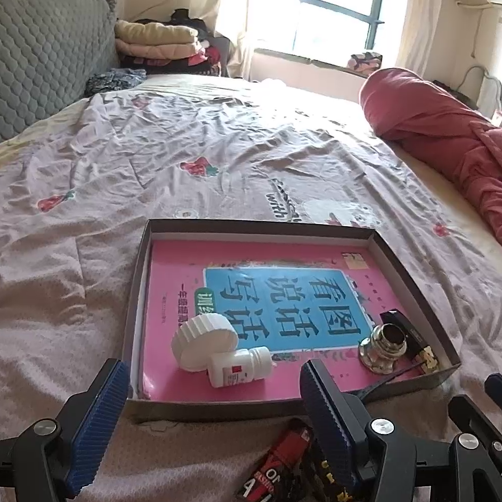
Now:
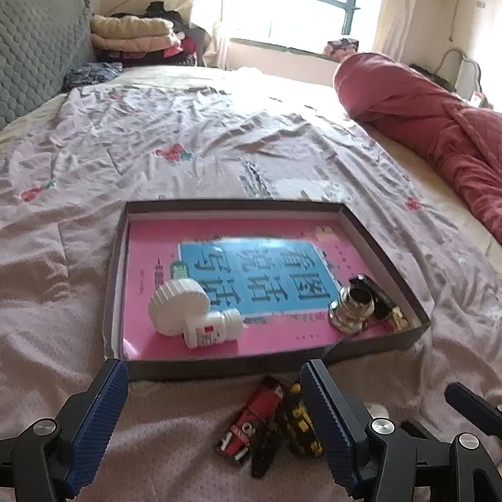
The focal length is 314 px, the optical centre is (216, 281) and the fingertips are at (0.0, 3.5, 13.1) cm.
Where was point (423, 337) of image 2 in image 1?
[452, 376]
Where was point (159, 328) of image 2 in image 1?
[182, 364]
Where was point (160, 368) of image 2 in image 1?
[182, 409]
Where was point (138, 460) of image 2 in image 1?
out of view
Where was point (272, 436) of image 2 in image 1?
[298, 485]
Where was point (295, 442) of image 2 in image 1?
[322, 492]
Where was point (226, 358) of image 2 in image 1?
[253, 400]
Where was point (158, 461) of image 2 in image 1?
out of view
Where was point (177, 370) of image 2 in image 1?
[200, 412]
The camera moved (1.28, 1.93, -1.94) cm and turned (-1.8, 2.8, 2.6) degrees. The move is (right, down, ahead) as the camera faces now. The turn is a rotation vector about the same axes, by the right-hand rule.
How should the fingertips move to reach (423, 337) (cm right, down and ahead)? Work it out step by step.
Match in image 1: (452, 376)
Lens distortion: too large to triangulate
Depth by eye ≈ 27.8 cm
Right of the camera ≈ 22.0 cm
Down from the camera ≈ 5.9 cm
From the fingertips = (right, down, depth) - fingertips = (22.0, 5.9, 27.8) - (0.0, 3.5, 13.1) = (22.0, 2.4, 14.7) cm
Between the fingers? no
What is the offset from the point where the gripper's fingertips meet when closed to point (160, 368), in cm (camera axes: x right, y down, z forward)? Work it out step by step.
Match in image 1: (182, 409)
Lens distortion: too large to triangulate
Depth by eye ≈ 22.3 cm
Right of the camera ≈ -4.2 cm
Down from the camera ≈ 6.4 cm
From the fingertips = (right, down, depth) - fingertips = (-4.2, 6.4, 22.3) - (0.0, 3.5, 13.1) = (-4.2, 2.9, 9.2) cm
Between the fingers? no
